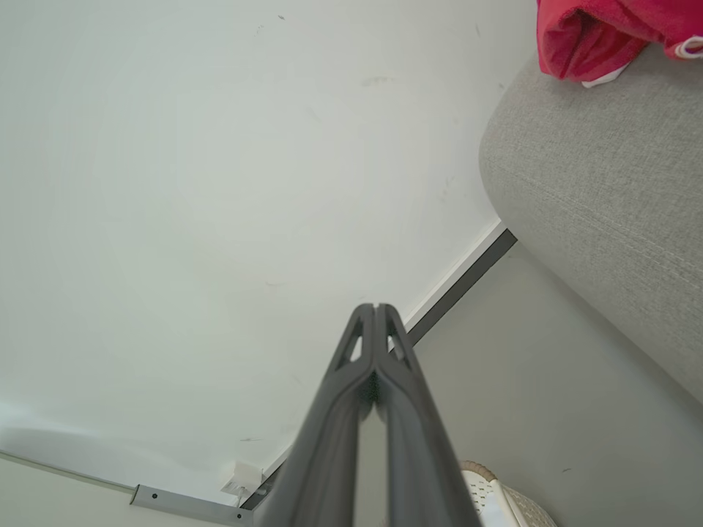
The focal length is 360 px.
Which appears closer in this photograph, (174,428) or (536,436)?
(536,436)

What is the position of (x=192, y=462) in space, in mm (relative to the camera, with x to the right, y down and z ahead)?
(-460, 572, 1016)

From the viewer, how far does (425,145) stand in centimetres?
65.6

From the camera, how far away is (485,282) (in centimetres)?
78.0

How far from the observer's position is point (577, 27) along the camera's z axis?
24.0 cm

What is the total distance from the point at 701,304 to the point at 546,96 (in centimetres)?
22.5

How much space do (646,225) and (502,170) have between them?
183 millimetres

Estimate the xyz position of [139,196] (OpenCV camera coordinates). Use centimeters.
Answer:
(-37.1, -11.6, 66.3)

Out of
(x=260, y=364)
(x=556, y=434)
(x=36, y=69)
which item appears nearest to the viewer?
(x=556, y=434)

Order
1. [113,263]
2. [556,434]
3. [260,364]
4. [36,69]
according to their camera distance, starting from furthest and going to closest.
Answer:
[260,364] → [113,263] → [36,69] → [556,434]

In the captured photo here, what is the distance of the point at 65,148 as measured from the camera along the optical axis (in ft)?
2.026

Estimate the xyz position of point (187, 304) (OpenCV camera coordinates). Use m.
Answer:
(-0.342, 0.088, 0.772)

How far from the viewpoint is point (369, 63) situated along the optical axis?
59.2cm

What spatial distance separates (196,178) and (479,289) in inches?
23.75

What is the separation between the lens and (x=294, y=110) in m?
0.618

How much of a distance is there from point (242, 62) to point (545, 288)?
63.4 centimetres

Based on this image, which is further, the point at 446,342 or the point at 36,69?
the point at 446,342

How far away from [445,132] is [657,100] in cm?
46.2

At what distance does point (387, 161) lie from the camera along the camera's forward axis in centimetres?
66.6

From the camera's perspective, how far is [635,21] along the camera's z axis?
0.200m

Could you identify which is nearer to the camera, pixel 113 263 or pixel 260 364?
pixel 113 263

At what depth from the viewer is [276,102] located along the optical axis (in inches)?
24.06

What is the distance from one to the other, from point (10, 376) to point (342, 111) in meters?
0.932
